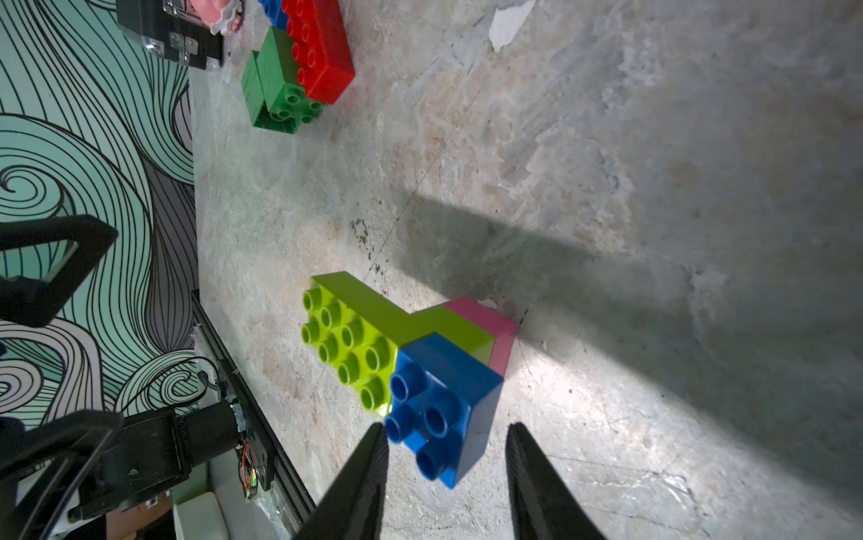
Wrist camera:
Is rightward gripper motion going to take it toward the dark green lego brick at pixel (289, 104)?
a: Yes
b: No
b

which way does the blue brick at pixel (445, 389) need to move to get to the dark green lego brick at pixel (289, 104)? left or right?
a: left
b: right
a

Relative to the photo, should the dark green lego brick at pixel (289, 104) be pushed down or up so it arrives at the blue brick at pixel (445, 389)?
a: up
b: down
b

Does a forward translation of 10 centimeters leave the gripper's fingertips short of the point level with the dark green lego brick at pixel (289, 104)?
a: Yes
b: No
a

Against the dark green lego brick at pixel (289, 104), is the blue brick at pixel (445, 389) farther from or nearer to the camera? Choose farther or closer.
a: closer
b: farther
a

